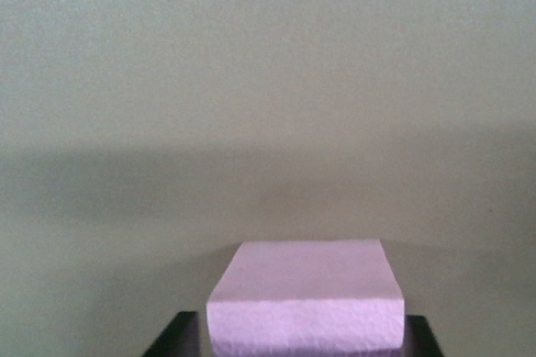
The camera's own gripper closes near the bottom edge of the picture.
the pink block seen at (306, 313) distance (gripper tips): 0.052 metres
